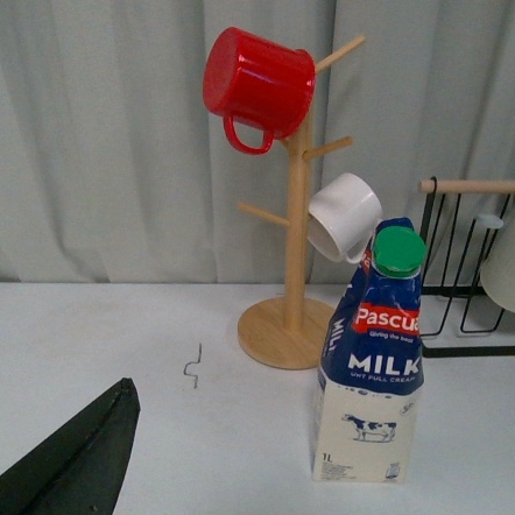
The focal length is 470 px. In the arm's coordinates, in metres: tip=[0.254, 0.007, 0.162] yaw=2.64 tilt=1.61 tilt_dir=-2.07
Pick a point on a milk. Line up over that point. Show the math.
Milk: pixel (371, 350)
Spot straight below the gripper: below the image
Gap right in the image ≈ 0.055 m
Gap up in the image ≈ 0.160 m
Image right, in the arm's axes = (cos(yaw), sin(yaw)) = (cos(2.64), sin(2.64)) = (-0.877, 0.481)
Image up, in the arm's axes = (-sin(yaw), cos(yaw)) = (-0.481, -0.877)
Move = gap right × image right + gap up × image up = 0.055 × (-0.877, 0.481) + 0.160 × (-0.481, -0.877) = (-0.125, -0.114) m
Goal = tip + move = (0.254, 0.007) + (-0.125, -0.114) = (0.129, -0.107) m
Length of the move = √((-0.125)² + (-0.114)²) = 0.169 m
Lined up to begin with (within 0.02 m)? 0.169 ≥ 0.02, so no
